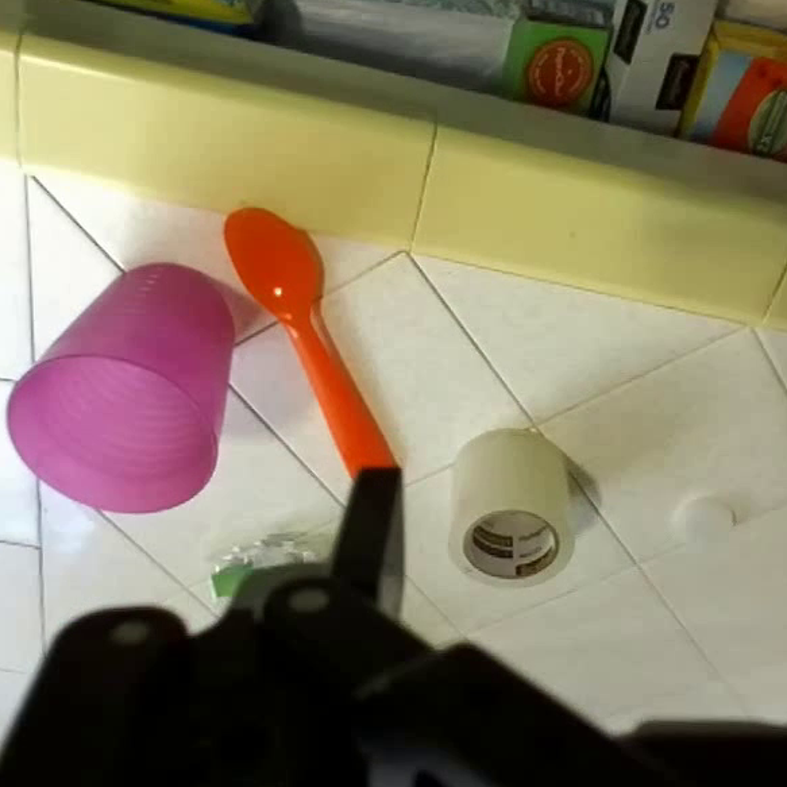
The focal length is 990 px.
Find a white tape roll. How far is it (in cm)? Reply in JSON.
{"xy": [508, 541], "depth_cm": 47.2}
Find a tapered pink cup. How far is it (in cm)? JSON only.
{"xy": [119, 396], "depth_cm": 36.8}
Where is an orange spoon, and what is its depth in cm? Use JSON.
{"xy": [274, 258], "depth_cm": 39.9}
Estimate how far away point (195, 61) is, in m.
0.381
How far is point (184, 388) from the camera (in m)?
0.354
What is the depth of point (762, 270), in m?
0.412
